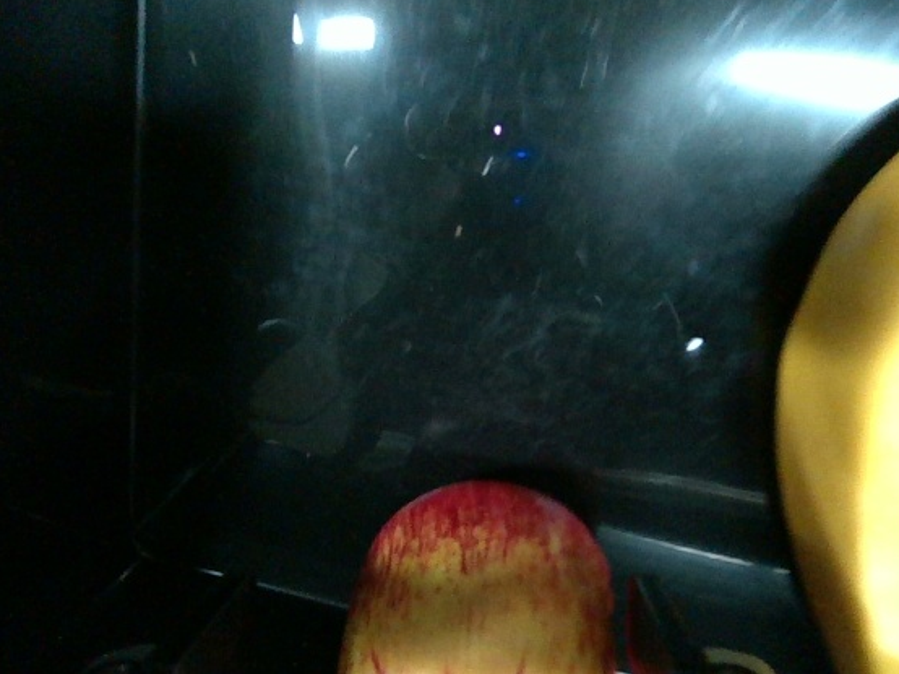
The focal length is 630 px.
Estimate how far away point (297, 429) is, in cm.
18.0
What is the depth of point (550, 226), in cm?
15.3
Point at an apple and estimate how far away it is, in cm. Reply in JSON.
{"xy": [479, 648], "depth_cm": 12.6}
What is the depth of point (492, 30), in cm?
13.9
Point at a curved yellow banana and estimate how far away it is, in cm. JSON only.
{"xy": [886, 400], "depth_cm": 12.0}
